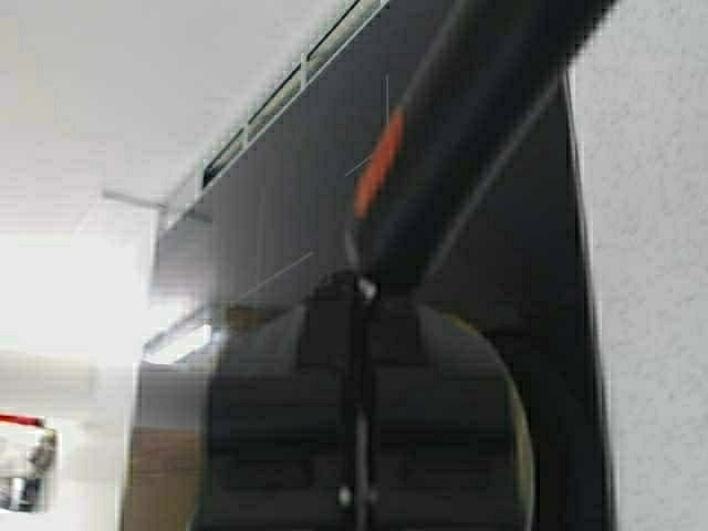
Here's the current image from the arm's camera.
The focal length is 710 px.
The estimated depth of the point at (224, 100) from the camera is 83 centimetres.
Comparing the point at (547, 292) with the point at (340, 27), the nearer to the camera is the point at (547, 292).
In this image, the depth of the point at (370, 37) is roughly 62 centimetres.
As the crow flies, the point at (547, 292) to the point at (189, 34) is 50 centimetres.
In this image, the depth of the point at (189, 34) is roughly 72 centimetres.
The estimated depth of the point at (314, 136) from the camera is 66 centimetres.
